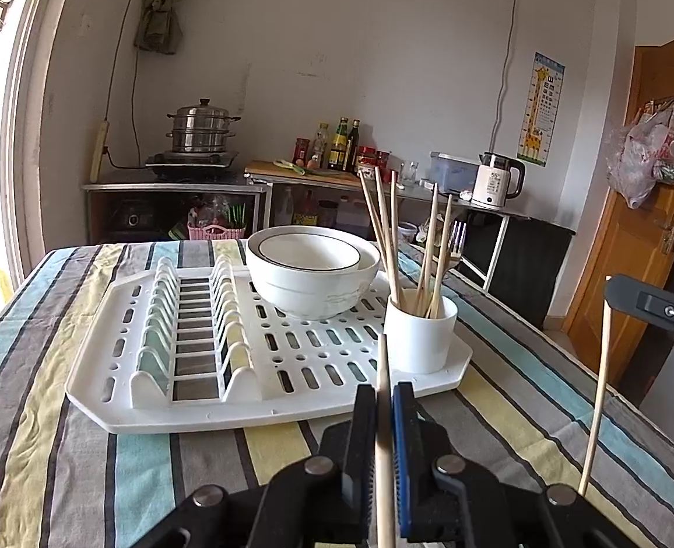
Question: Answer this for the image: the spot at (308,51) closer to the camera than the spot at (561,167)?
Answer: Yes.

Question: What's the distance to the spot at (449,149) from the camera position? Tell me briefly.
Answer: 173 centimetres or so.

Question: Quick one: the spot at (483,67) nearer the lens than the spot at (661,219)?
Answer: No.

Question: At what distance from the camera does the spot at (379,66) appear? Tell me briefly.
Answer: I'd estimate 154 centimetres.

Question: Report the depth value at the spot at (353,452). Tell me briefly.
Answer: Around 8 centimetres.

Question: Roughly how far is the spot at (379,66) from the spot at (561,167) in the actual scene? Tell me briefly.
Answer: It's about 127 centimetres.

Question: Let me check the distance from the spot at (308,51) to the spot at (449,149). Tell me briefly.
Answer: Straight line: 87 centimetres.

